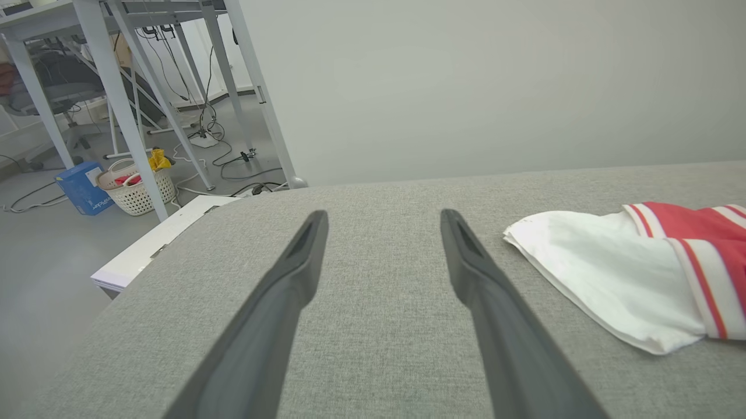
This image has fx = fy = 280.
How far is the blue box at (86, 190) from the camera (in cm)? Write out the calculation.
True size ≈ 21.4 cm
Opposite edges: (75, 166), (97, 213)
Size in the image = √((97 − 75)² + (213 − 166)²) = 52 px
Depth = focal length × true size ÷ size in the image = 280 × 21.4 ÷ 52 = 115.2 cm
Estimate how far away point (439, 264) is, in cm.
22.8
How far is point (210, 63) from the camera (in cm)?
242.9
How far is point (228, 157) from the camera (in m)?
1.550
